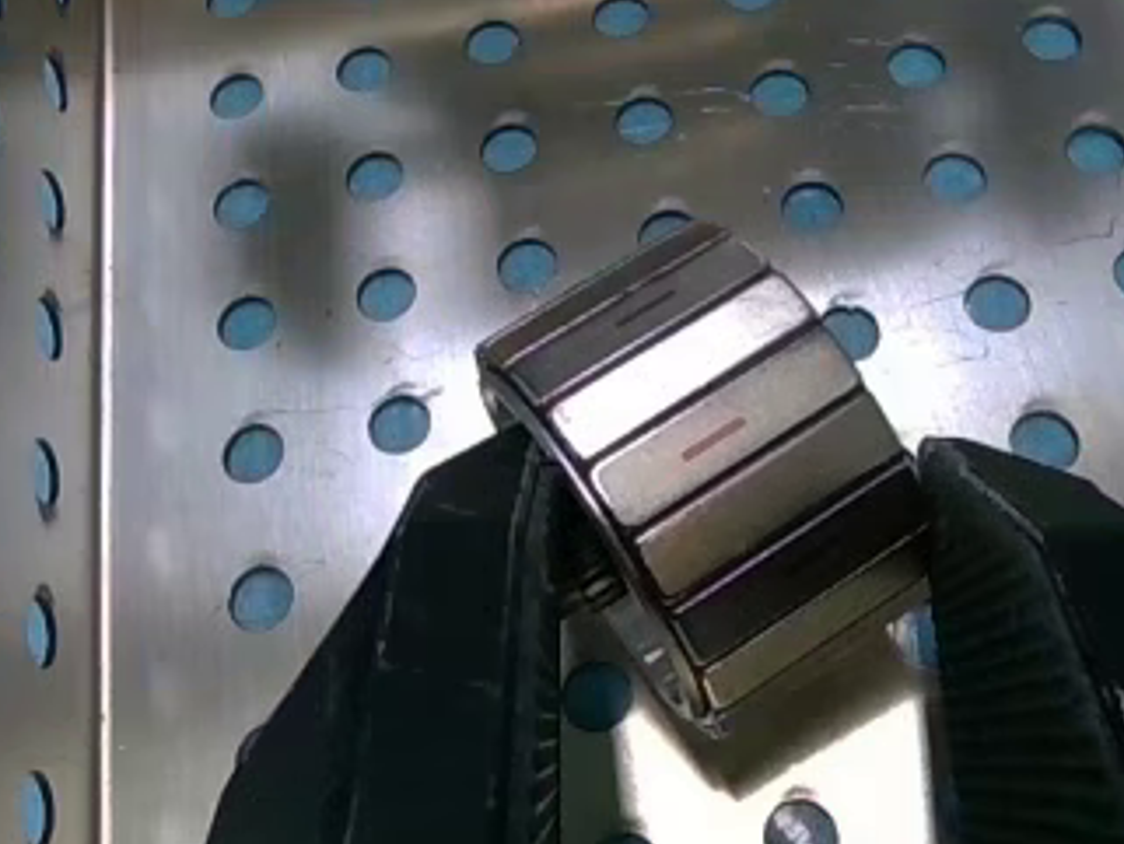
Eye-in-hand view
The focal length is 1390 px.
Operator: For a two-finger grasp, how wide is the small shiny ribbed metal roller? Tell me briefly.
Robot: Just about 0.021 metres.
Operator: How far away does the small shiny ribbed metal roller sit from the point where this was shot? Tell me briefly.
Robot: Looks like 0.095 metres.
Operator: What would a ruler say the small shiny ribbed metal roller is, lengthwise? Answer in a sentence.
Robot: That's around 0.032 metres.
